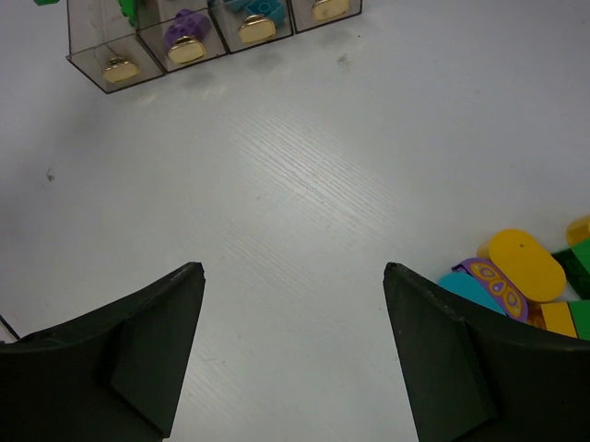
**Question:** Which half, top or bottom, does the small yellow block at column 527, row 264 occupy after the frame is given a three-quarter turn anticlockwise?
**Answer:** bottom

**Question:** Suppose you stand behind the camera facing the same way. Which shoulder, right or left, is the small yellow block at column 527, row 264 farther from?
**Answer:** left

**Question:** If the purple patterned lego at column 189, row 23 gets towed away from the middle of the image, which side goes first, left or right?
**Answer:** left

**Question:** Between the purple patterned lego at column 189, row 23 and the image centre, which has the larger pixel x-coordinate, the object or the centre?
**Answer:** the centre

